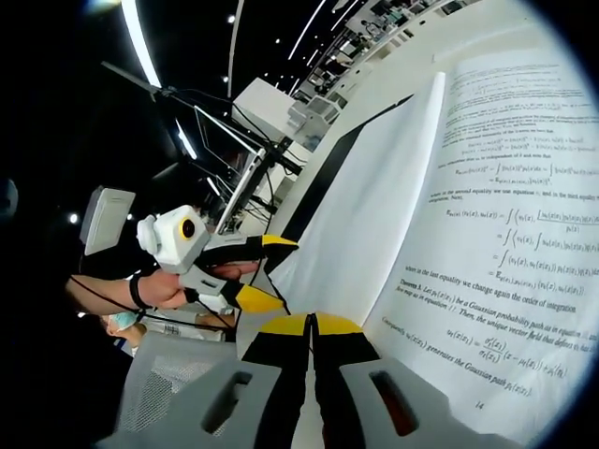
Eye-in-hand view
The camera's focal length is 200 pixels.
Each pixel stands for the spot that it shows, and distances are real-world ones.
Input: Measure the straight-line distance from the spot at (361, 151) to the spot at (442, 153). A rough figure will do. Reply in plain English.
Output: The straight-line distance between the spot at (361, 151) and the spot at (442, 153) is 0.16 metres.
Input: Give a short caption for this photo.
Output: Two grippers beside open printed maths pages
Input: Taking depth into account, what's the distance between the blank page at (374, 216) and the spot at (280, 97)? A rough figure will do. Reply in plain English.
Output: From the blank page at (374, 216) to the spot at (280, 97) it is 4.89 metres.
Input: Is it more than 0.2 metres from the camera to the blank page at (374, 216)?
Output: nope
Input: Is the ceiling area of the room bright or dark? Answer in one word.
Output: Dark
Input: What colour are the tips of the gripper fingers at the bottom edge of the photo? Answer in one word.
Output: Yellow
